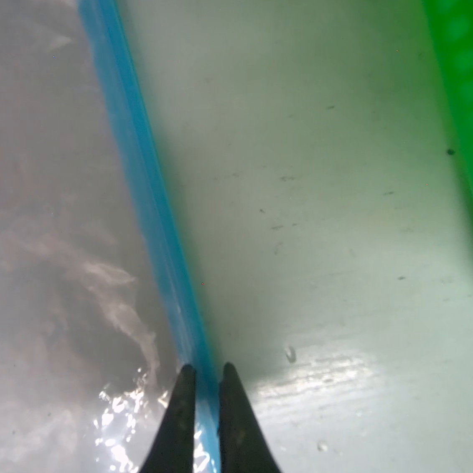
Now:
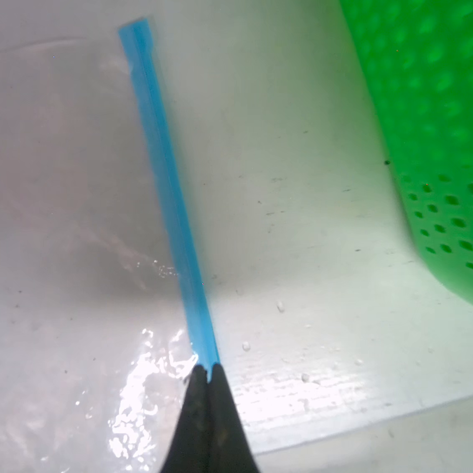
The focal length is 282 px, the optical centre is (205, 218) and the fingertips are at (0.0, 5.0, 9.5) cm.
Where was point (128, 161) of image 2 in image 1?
[82, 140]
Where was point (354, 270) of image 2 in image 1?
[395, 306]
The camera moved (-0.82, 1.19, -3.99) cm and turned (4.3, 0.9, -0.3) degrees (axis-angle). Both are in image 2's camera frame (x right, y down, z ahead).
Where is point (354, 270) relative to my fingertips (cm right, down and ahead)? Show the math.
In image 1: (395, 306)
Lens distortion: small
With the camera's turn undone = (395, 306) rotated by (-4.3, -0.9, 0.3) degrees = (393, 330)
Disparity in y = 330 − 270 = 60 px
Pixels from centre = 330 − 218 = 112 px
Depth = (focal length × move down − pixels from centre × move ahead) / disparity = (282 × 1.19 − 112 × (-3.99)) / 60 = (335.58 − (-446.88)) / 60 = 782.46 / 60 = 13.0 cm
Right of the camera = (x − centre x) × depth / focal length = (354 − 205) × 13.0 / 282 = 6.9 cm
Down from the camera = (y − centre y) × depth / focal length = (270 − 218) × 13.0 / 282 = 2.4 cm
Offset = (right, down, depth) − fingertips = (6.9, 2.4, 13.0) − (0.0, 5.0, 9.5) = (6.9, -2.6, 3.5) cm
Between the fingers? no
